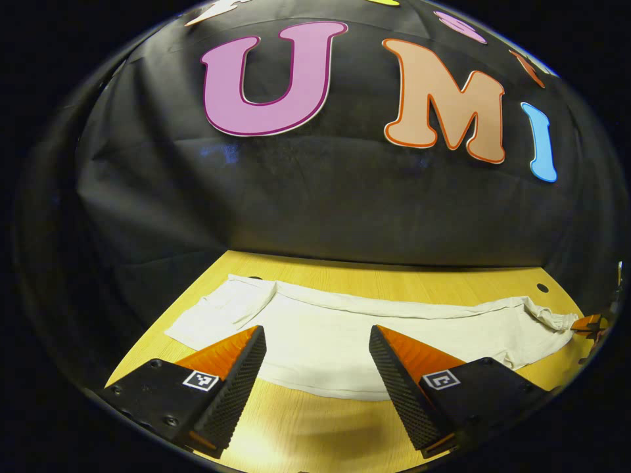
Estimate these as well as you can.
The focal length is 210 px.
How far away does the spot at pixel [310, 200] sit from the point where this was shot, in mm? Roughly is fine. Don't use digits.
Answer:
one hundred eighty-one millimetres
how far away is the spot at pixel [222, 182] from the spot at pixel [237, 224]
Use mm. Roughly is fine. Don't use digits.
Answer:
fifty-three millimetres
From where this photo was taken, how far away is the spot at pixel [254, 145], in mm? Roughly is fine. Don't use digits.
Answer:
one hundred fifty-nine millimetres
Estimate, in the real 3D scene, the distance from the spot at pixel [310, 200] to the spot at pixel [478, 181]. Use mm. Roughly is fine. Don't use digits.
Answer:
one hundred fifty-eight millimetres
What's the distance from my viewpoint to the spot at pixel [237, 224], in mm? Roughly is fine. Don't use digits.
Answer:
two hundred ten millimetres
